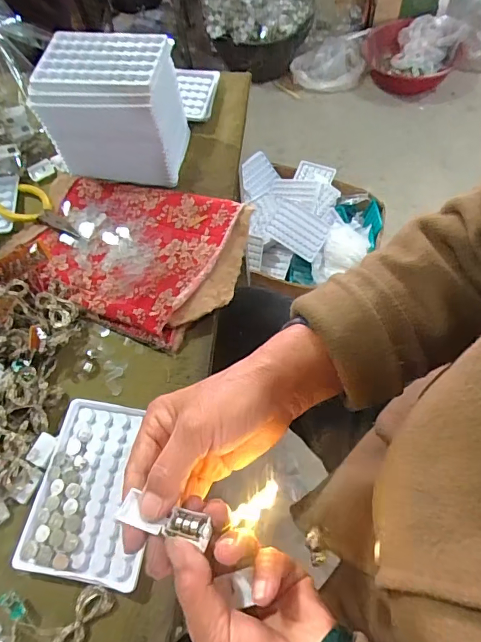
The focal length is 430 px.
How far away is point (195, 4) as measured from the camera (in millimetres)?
1830

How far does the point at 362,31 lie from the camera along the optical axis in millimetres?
1646

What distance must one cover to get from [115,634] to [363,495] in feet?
0.701

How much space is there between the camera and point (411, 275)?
303 millimetres

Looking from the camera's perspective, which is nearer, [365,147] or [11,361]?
[11,361]

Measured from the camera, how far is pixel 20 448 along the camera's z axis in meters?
0.346

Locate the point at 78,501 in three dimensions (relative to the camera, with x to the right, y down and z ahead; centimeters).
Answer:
(-12.5, 13.8, 33.4)

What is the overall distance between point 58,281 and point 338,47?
1.586 m

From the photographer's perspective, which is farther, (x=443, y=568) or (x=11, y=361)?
(x=11, y=361)

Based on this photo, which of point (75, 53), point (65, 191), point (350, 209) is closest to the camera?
point (75, 53)

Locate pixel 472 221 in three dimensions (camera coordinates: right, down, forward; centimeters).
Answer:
(16.0, -6.9, 29.9)

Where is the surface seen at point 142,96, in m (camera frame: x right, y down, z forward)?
(-0.091, -0.209, 0.405)

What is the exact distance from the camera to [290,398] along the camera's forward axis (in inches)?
11.53

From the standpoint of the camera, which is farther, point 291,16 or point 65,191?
point 291,16

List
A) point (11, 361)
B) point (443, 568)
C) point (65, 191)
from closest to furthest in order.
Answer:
point (443, 568) < point (11, 361) < point (65, 191)

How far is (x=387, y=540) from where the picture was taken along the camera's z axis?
0.775 feet

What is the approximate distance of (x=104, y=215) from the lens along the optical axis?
1.527 ft

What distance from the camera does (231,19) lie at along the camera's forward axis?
1457 millimetres

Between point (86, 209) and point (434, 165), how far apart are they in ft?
4.211

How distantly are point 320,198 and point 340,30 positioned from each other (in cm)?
106.9

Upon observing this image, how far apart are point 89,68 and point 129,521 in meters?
0.409

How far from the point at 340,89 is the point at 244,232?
4.839ft

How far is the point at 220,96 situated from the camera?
0.560 metres
